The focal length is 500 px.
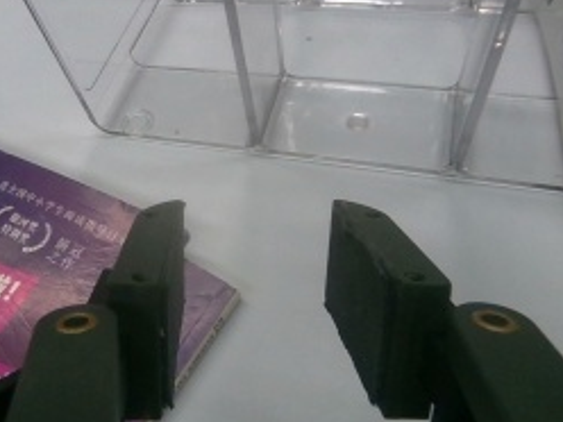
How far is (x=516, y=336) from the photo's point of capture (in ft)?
0.227

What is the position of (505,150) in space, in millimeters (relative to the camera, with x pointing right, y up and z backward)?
(87, 24, -207)

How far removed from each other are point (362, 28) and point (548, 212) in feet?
0.407

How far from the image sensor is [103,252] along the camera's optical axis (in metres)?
0.176

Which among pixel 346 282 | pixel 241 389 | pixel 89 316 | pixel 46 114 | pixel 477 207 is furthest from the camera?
pixel 46 114

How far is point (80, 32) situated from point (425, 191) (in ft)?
0.516

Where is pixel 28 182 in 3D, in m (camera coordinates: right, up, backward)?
(-0.108, 0.012, -0.198)

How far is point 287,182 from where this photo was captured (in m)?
0.208

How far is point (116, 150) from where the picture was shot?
0.224 meters

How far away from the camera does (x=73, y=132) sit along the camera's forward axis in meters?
0.233

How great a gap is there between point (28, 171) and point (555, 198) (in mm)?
210

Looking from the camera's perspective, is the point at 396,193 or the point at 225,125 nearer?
the point at 396,193

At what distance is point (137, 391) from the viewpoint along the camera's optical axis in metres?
0.073

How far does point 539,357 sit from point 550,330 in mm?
120

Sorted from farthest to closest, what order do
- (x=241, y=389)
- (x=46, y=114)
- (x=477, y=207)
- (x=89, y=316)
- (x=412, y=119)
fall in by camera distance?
1. (x=46, y=114)
2. (x=412, y=119)
3. (x=477, y=207)
4. (x=241, y=389)
5. (x=89, y=316)

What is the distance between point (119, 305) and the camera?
70 millimetres

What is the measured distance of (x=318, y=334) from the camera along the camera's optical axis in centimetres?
17.2

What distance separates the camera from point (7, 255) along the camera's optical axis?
7.02 inches

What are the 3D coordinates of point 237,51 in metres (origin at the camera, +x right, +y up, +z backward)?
(-0.016, 0.055, -0.169)

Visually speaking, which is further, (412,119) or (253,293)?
(412,119)

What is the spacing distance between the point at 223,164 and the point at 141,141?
0.043m

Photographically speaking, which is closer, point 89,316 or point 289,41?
point 89,316

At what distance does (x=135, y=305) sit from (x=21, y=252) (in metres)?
0.134
